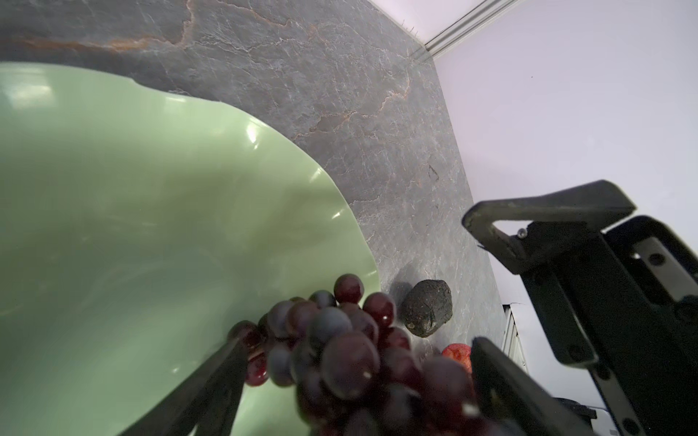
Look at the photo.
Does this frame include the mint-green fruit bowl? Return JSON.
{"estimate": true}

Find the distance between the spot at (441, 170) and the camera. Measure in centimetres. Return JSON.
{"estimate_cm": 51.3}

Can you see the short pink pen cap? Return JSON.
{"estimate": false}

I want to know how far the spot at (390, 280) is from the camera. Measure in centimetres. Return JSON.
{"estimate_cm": 29.7}

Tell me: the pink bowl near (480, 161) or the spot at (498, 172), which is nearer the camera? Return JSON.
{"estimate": null}

